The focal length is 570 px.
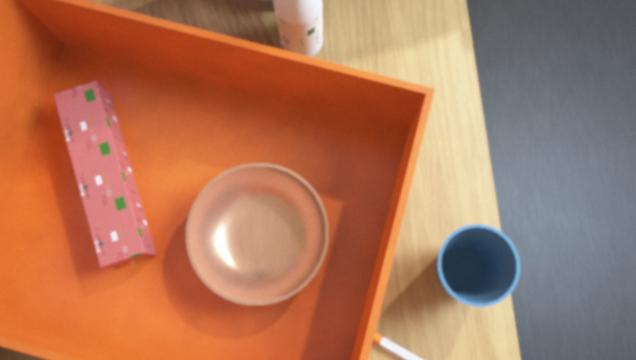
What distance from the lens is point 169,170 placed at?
0.608 metres

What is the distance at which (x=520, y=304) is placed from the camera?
1.420 m

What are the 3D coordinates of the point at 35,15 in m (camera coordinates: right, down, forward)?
(-0.279, -0.162, 0.578)

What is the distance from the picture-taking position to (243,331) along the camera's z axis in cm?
57.2

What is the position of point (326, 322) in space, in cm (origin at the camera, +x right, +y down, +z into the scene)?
(0.9, 14.2, 57.2)

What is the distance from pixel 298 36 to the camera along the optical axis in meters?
0.582

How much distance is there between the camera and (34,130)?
62.1 centimetres

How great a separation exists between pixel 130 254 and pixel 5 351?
0.168 m

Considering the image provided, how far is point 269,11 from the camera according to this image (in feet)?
2.106

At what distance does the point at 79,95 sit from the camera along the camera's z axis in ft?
1.923

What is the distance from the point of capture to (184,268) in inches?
23.10

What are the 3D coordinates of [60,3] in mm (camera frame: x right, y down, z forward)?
(-232, -159, 528)

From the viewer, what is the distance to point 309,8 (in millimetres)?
538
